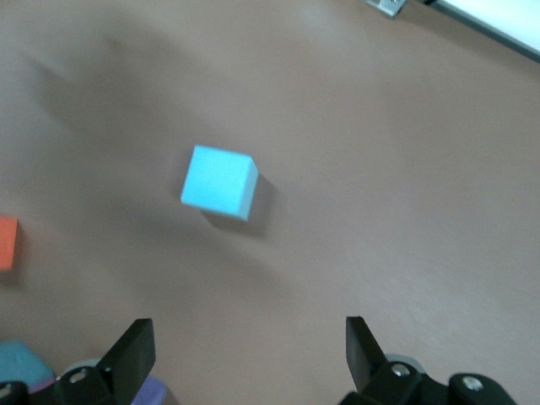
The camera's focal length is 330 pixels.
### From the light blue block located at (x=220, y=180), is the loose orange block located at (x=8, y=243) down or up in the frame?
down

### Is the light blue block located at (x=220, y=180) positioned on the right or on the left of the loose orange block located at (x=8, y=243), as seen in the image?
right

